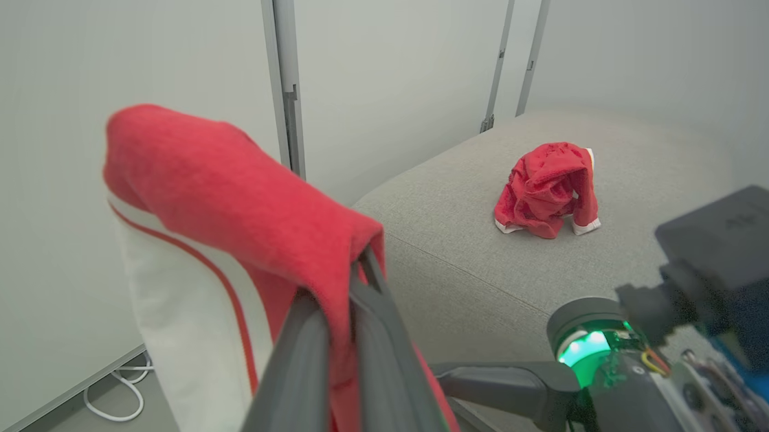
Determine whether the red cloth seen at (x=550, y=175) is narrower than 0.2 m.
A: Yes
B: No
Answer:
A
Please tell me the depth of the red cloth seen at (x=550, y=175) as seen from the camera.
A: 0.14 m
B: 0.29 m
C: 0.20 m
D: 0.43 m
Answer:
D
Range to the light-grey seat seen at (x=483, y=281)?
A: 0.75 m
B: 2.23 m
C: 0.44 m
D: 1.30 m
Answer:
C
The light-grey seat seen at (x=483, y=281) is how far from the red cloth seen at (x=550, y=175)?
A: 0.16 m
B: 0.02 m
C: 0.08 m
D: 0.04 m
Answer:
A
